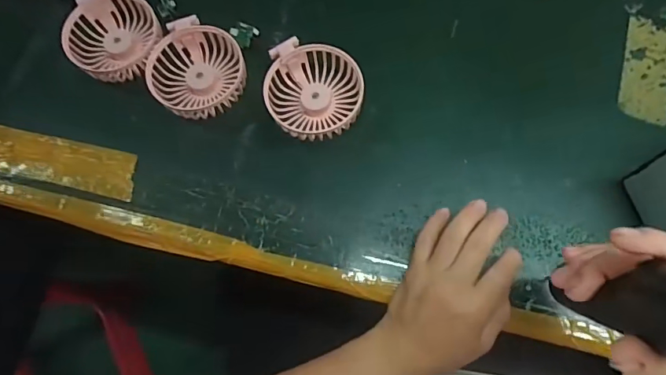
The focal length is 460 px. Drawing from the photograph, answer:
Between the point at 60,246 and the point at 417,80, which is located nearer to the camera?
the point at 417,80

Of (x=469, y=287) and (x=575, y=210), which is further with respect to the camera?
(x=575, y=210)

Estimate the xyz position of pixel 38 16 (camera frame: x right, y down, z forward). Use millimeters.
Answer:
(-335, -194, 537)

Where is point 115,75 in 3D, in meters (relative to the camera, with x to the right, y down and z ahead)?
(-0.213, -0.110, 0.460)

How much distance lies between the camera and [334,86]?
1.443 feet

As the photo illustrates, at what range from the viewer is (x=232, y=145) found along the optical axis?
44.1 cm

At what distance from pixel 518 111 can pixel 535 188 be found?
7.6 cm

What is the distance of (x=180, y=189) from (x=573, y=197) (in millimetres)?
355

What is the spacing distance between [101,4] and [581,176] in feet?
1.612

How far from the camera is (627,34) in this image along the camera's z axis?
1.438 ft

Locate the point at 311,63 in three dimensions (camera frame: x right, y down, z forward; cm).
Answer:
(-2.0, -11.9, 44.2)

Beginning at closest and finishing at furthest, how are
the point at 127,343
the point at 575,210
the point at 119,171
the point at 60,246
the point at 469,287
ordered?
the point at 469,287 → the point at 575,210 → the point at 119,171 → the point at 60,246 → the point at 127,343

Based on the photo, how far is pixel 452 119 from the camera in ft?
1.412

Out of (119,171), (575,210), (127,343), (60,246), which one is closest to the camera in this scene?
(575,210)

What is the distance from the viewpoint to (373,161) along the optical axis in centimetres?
42.1

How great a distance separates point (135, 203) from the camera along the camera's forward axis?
1.414 ft

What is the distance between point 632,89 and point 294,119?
31.8cm

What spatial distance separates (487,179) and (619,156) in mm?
120

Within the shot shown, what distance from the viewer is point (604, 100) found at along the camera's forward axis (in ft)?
1.383

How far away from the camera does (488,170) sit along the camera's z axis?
0.416 metres

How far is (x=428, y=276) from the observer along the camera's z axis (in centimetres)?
35.7

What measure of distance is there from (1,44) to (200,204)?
332 mm

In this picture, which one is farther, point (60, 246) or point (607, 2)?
point (60, 246)
